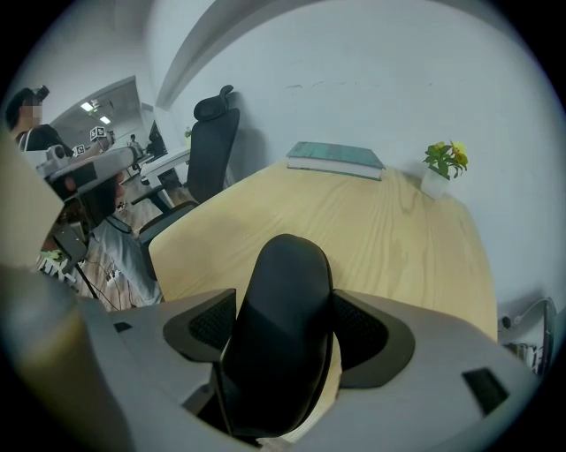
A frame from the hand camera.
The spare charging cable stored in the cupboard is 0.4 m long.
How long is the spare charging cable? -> The spare charging cable is 0.4 m long.
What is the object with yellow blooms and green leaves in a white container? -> It is a small potted plant with yellow flowers.
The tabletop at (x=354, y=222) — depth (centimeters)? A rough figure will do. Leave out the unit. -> 20
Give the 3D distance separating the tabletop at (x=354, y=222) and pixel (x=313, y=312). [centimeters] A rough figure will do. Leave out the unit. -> 16
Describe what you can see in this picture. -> A gripper reaches toward a light wooden table holding a thick green book and a small potted plant, with a black office chair and a person off to the left.
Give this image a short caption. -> Gripper facing a wooden table
